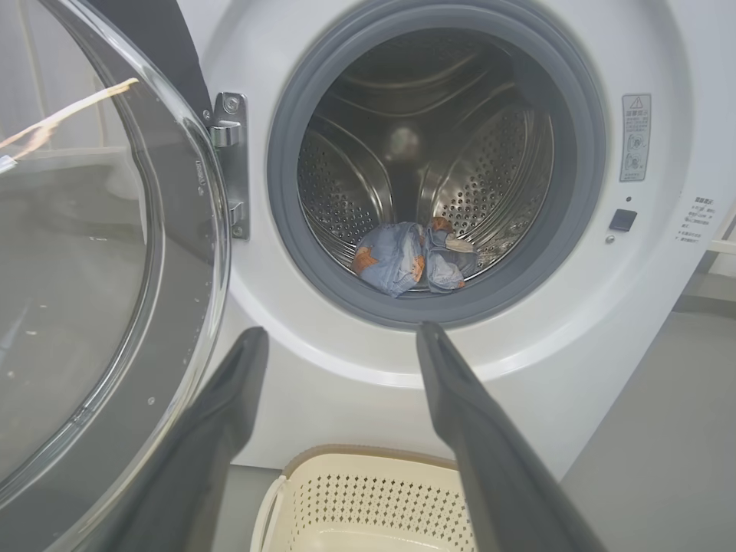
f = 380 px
Prompt: What is the true 3D distance from point column 318, row 293 to point column 395, row 515? (in centimetres) Roughly is fine.
Response: approx 34 centimetres

Prompt: Please tell me whether point column 77, row 347 or point column 395, row 515 is farther from the camera.
Response: Point column 395, row 515 lies farther out.

Prompt: depth of point column 318, row 293
(in centimetres) Roughly is fine.
Response: 43 centimetres, roughly.

